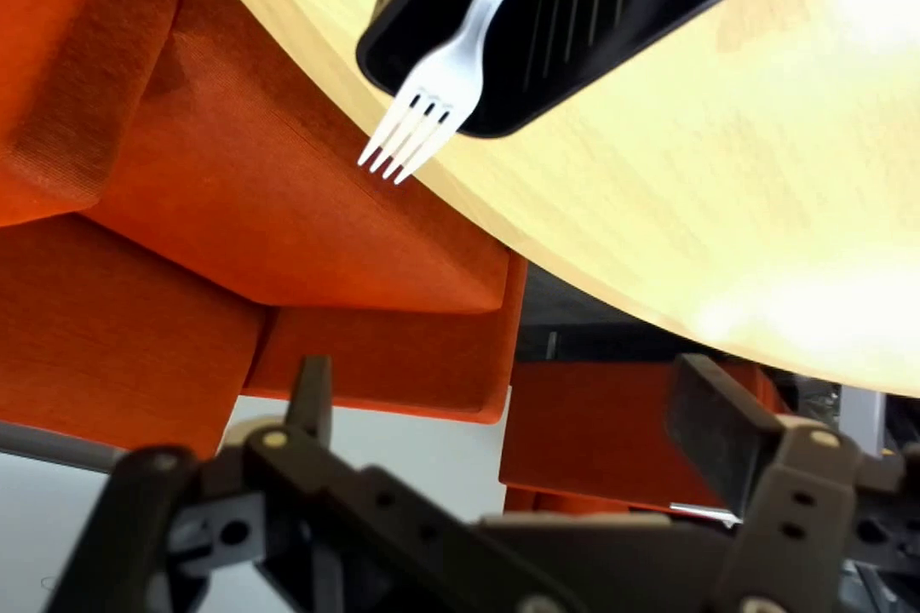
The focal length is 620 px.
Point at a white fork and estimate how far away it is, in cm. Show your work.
Position in the image: (437, 96)
Opposite edges: (410, 70), (474, 108)
Size in pixels = √((474 - 410)² + (108 - 70)²) = 74 px
Real size ≈ 2.5 cm
Depth = focal length · real size / size in pixels = 620 · 2.5 / 74 = 20.9 cm
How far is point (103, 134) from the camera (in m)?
0.488
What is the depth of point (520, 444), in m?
2.163
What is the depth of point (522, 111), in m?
0.210
